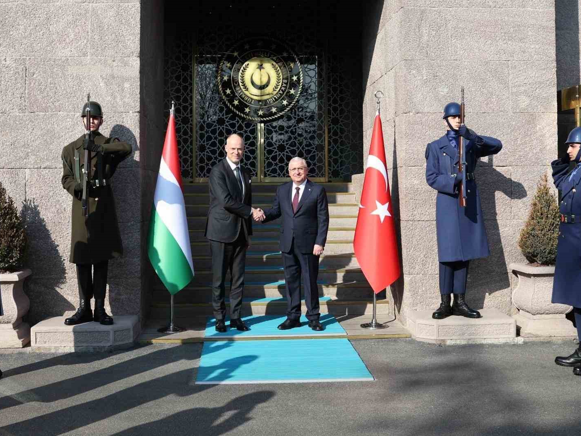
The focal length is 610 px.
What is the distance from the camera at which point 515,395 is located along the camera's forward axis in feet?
15.3

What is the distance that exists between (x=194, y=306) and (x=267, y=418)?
128 inches

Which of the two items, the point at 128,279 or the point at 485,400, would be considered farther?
the point at 128,279

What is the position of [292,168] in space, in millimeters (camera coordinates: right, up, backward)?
(26, 535, -6600)

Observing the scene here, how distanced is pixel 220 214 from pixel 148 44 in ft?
7.82

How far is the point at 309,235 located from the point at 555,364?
2675 millimetres

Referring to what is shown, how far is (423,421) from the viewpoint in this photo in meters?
4.11

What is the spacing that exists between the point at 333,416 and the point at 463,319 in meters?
2.66

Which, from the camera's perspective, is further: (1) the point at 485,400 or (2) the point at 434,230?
(2) the point at 434,230

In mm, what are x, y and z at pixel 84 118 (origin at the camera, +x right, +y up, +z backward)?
(-2036, 987, -5981)

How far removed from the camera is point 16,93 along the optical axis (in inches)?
257

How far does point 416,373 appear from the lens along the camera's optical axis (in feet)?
17.1

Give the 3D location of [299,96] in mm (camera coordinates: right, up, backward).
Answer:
(146, 2076, -10404)

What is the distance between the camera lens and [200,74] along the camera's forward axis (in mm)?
10243

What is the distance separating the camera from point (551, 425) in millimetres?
4041

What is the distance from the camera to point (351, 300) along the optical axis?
7604mm

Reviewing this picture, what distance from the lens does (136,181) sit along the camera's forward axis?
21.7ft

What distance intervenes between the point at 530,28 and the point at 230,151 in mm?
3701

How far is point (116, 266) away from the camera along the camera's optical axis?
21.6 feet

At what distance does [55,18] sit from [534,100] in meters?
5.41
